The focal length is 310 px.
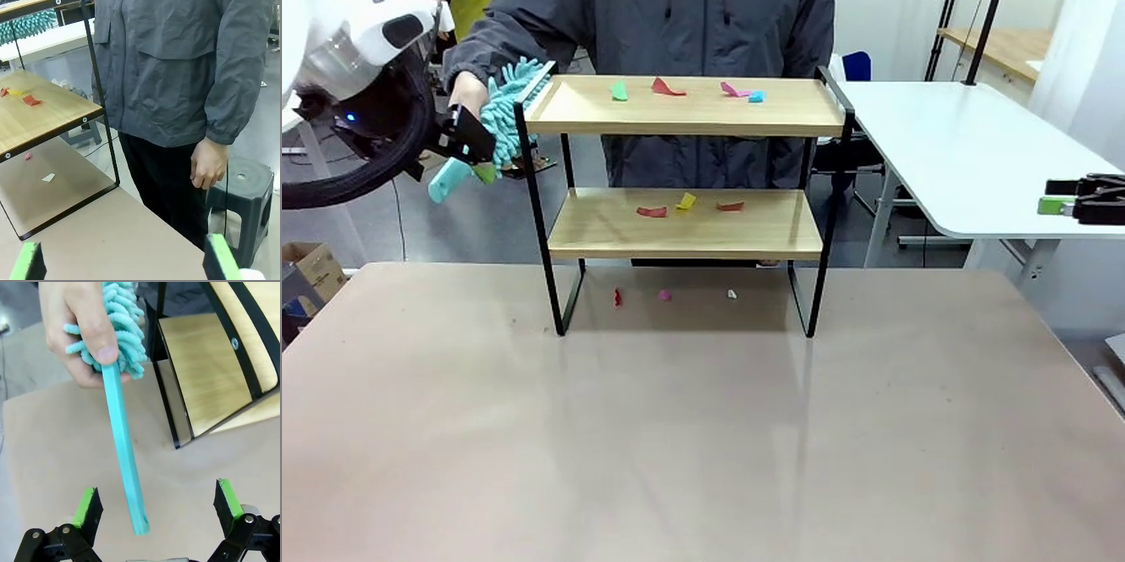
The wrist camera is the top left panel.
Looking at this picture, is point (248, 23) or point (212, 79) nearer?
point (248, 23)

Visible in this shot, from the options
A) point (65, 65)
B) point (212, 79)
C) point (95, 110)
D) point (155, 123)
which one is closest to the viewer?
point (95, 110)

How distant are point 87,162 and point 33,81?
0.22m

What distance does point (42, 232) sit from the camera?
47.3cm

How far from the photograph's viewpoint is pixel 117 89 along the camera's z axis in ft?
2.40

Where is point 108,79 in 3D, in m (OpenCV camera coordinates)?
(-0.077, -0.151, 0.751)

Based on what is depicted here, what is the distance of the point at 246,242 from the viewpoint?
3.787ft

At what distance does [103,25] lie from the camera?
2.246 feet

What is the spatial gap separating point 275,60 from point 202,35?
3.40 m

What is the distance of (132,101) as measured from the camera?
2.301 feet

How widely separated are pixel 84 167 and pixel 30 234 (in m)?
0.20

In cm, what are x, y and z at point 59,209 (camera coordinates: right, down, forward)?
(-14.3, 12.4, 52.1)

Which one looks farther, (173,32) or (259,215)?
(259,215)

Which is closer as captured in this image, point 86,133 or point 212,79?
point 212,79

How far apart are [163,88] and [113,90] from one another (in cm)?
15.5

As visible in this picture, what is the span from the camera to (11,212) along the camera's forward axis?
52.1cm

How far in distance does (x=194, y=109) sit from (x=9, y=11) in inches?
16.97

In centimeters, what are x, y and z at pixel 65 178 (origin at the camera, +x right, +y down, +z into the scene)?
(-14.9, 7.8, 59.7)

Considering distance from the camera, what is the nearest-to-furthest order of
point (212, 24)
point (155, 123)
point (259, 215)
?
point (212, 24)
point (155, 123)
point (259, 215)

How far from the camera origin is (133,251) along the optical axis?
0.43 m

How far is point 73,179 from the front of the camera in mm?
591

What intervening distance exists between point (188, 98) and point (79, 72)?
336.5 centimetres

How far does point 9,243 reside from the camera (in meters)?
0.45
